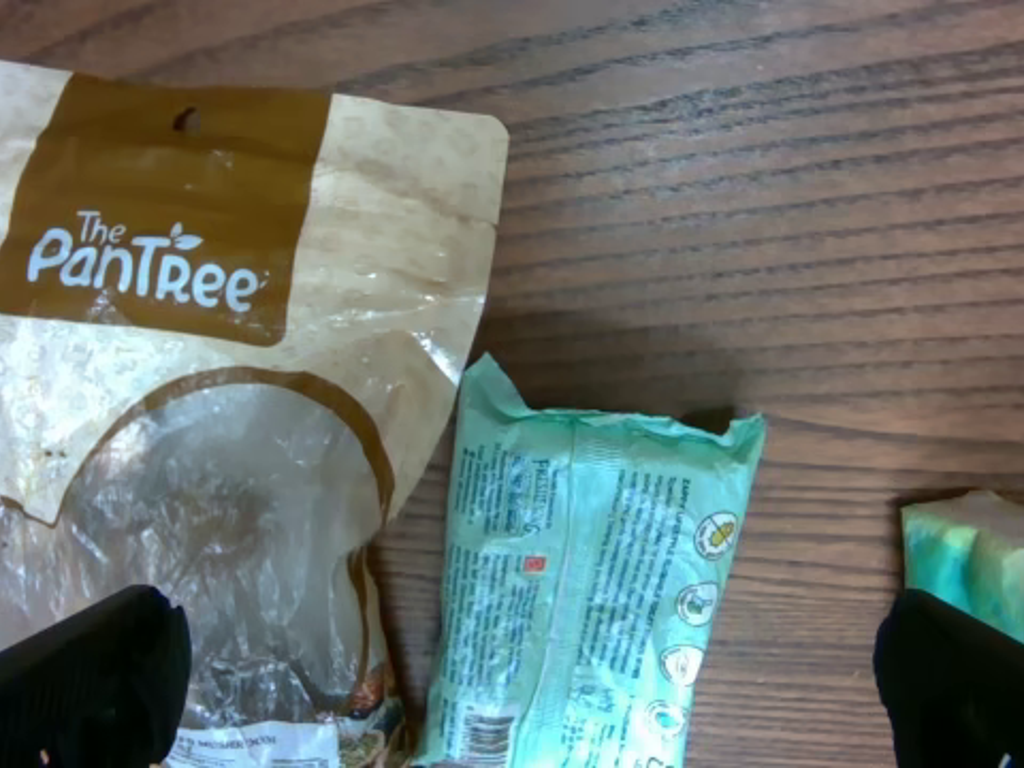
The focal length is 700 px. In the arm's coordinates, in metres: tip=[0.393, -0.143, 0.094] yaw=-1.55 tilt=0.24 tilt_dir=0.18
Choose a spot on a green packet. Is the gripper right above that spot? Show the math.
Green packet: at (600, 498)
Spot straight below the gripper: (519, 462)
Error right in the image ≈ 0.020 m
Error up in the image ≈ -0.008 m
Image right, in the arm's axes = (cos(yaw), sin(yaw)) = (cos(-1.55), sin(-1.55)) = (0.021, -1.000)
Image up, in the arm's axes = (-sin(yaw), cos(yaw)) = (1.000, 0.021)
Move = error right × image right + error up × image up = 0.020 × (0.021, -1.000) + (-0.008) × (1.000, 0.021) = (-0.008, -0.020) m
Target = tip + move = (0.393, -0.143) + (-0.008, -0.020) = (0.385, -0.163) m
Distance to move = √((-0.008)² + (-0.020)²) = 0.022 m
Lined up (within 0.02 m)? 0.022 ≥ 0.02, so no
